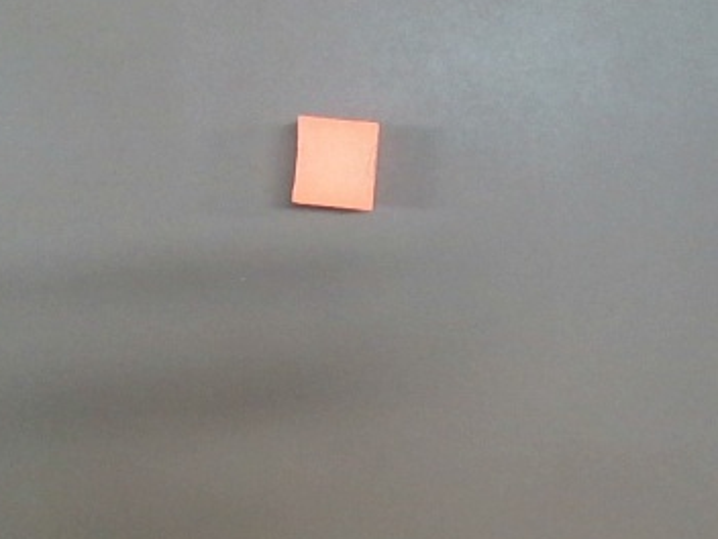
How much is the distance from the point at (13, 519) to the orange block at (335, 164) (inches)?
16.6
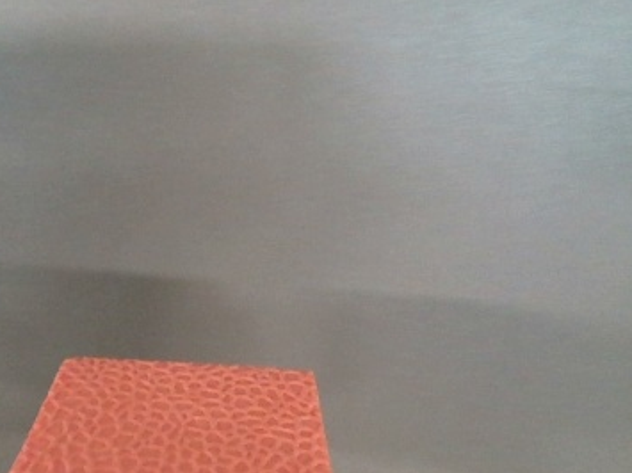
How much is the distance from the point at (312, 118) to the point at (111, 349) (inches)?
4.5
